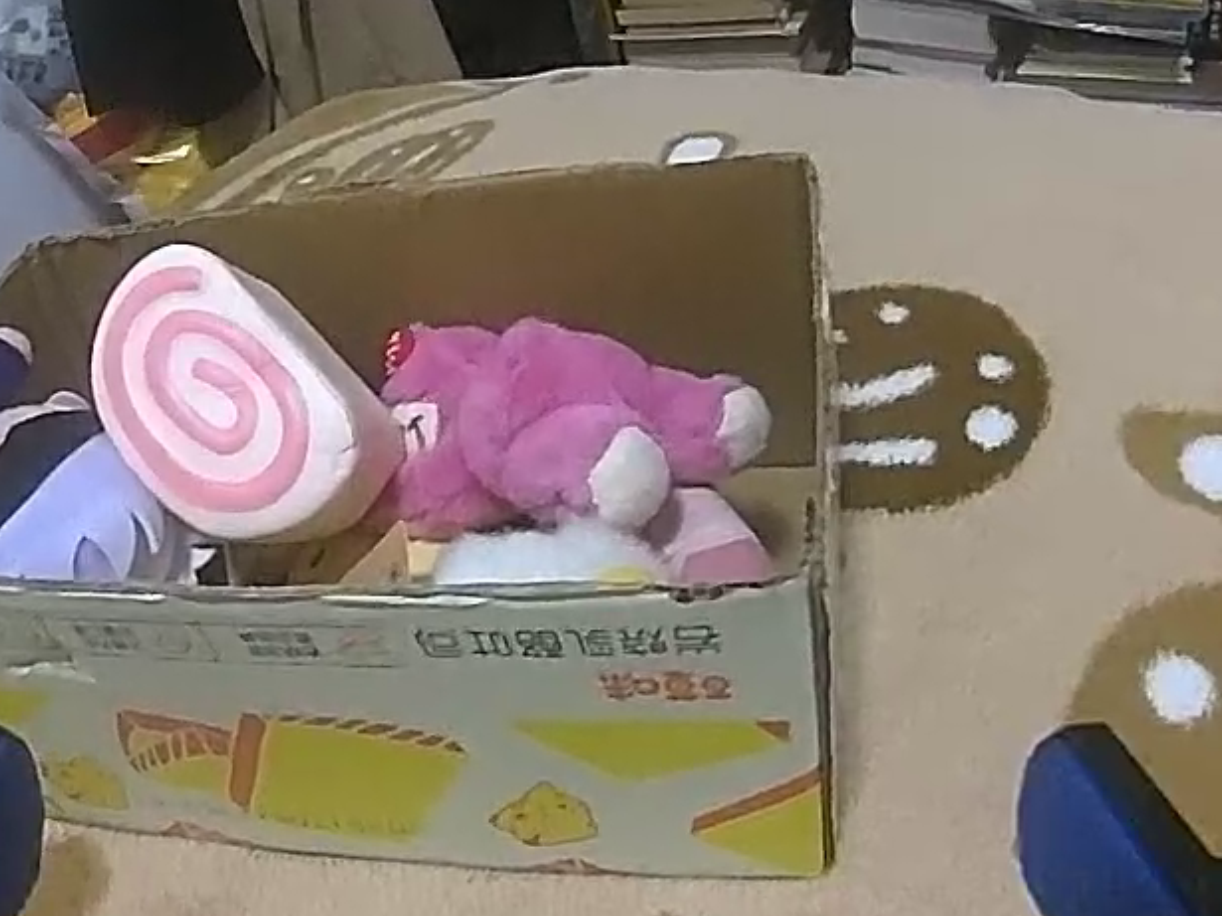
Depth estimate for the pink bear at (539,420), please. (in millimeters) Somewhere near 278 mm.
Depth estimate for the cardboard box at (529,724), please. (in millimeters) Somewhere near 238 mm.
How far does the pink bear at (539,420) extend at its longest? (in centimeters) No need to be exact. 9 cm end to end.
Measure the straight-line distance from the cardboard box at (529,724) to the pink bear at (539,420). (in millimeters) roughly 72 mm
